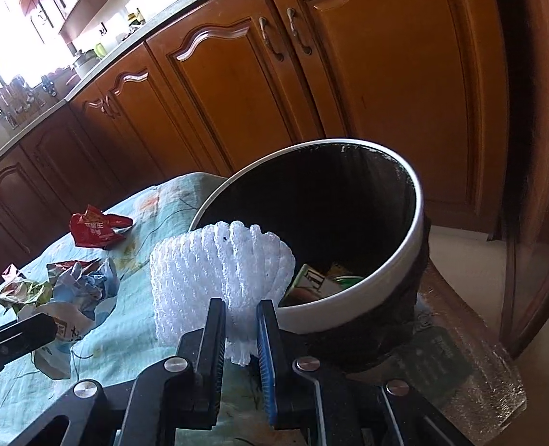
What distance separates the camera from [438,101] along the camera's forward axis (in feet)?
1.527

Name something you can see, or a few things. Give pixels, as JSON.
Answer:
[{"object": "white foam net sleeve", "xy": [217, 281]}]

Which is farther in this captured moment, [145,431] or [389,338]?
[389,338]

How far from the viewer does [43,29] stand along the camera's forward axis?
113.3cm

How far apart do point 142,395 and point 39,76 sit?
2075 mm

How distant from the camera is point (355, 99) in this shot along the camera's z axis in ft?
1.837

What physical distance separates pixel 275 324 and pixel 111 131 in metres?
1.324

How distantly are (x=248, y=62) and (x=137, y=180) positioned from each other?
0.967m

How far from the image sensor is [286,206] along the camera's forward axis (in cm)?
31.2

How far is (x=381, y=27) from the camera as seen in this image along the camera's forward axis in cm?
41.7

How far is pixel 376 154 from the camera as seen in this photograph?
0.800 feet

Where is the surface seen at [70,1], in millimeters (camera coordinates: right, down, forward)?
(-978, -1161, 909)

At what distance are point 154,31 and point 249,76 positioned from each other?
31.8cm

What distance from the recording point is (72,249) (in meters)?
0.375

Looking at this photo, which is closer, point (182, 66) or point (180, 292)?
point (180, 292)

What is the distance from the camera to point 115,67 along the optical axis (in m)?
0.804

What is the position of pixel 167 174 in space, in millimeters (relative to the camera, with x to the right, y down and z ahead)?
(-438, -202, 1157)

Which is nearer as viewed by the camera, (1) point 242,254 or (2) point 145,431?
(2) point 145,431
